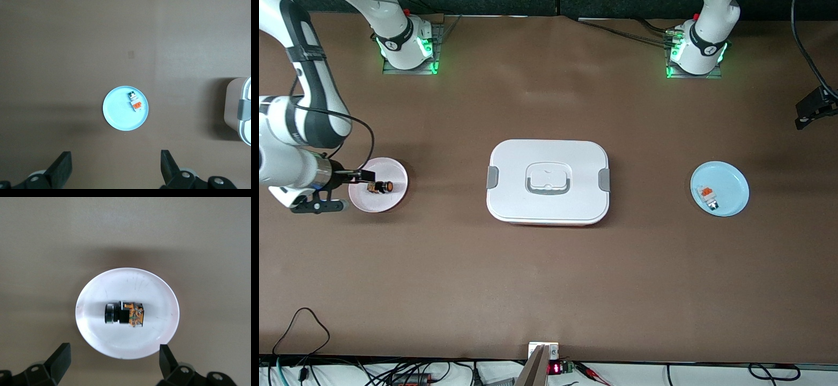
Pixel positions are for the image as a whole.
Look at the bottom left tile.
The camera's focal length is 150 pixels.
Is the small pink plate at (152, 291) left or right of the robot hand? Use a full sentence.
To line up with the small pink plate at (152, 291), the gripper must shift right.
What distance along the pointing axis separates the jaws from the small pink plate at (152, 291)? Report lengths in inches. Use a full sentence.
Depth-wise, along the approach, the small pink plate at (152, 291) lies in front of the fingers by 4.5 inches.
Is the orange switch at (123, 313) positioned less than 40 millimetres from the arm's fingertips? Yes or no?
no
